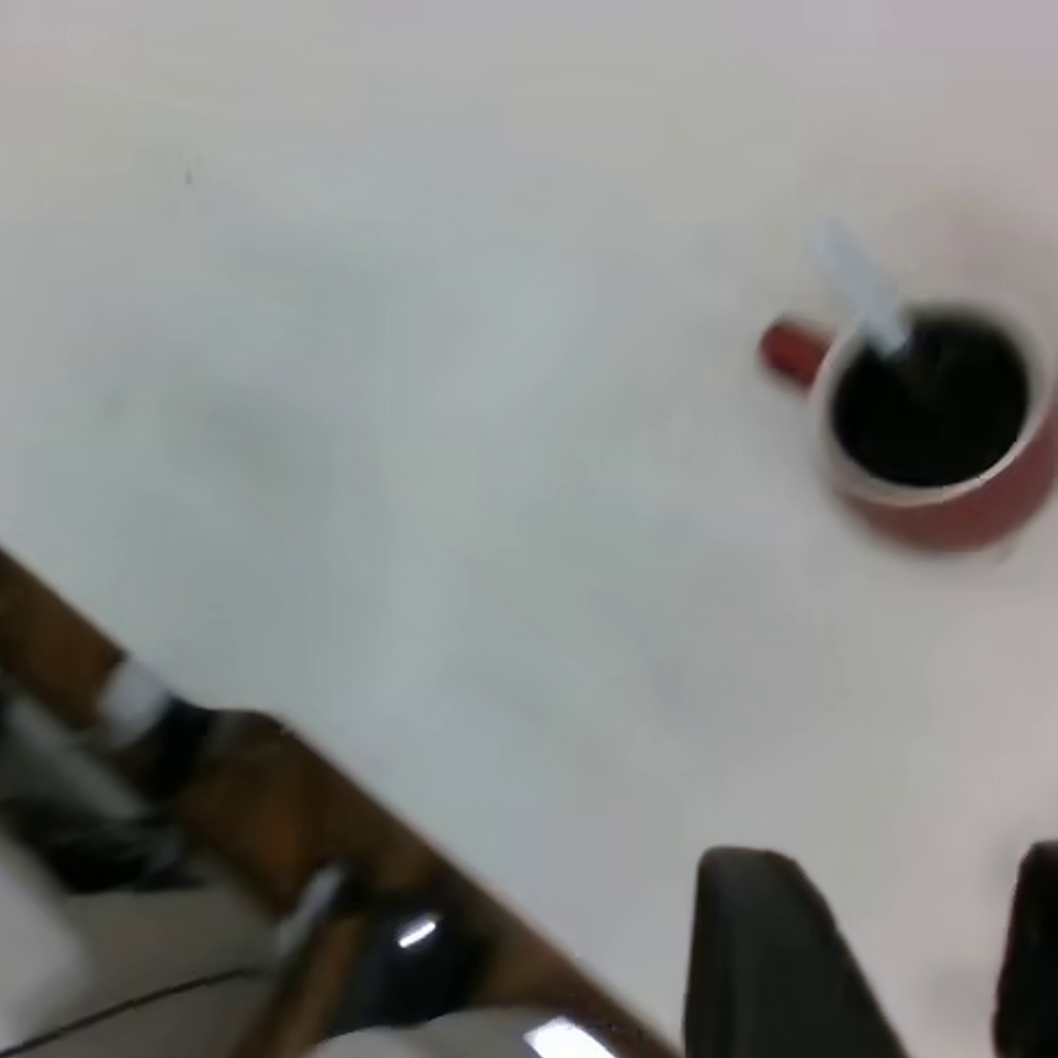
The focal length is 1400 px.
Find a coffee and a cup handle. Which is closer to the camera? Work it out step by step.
Coffee: pixel (934, 415), depth ≈ 54.0 cm
Cup handle: pixel (792, 346), depth ≈ 60.1 cm
Compare the depths: 54.0 < 60.1
Answer: coffee
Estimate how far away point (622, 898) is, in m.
0.616
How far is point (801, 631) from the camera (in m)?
0.600
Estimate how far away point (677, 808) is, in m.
0.613
